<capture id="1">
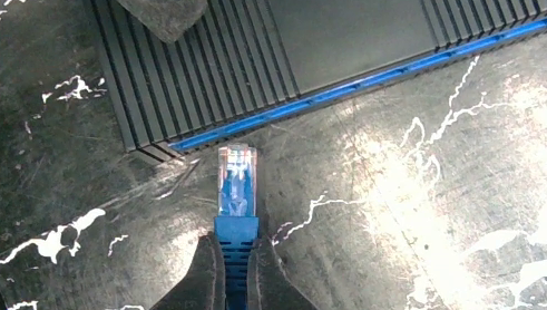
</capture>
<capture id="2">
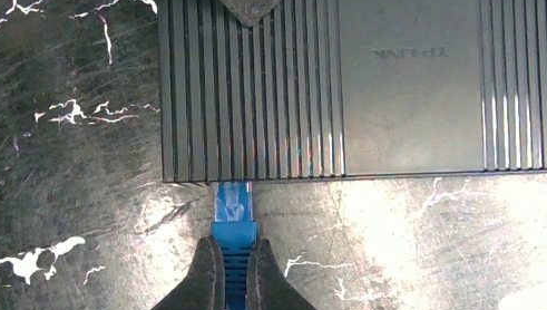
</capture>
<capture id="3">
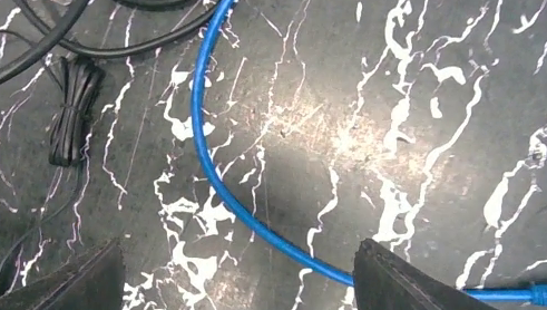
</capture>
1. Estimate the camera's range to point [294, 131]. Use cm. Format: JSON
{"estimate_cm": 28.1}
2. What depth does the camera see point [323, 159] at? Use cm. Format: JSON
{"estimate_cm": 28.1}
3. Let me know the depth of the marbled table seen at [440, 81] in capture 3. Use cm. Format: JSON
{"estimate_cm": 28.0}
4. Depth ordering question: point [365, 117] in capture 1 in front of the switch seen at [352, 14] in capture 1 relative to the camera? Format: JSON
{"estimate": false}
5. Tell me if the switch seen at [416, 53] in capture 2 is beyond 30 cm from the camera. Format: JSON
{"estimate": false}
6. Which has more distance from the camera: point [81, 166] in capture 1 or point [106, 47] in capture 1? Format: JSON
{"estimate": "point [81, 166] in capture 1"}
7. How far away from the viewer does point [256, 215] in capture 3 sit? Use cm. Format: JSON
{"estimate_cm": 28.1}
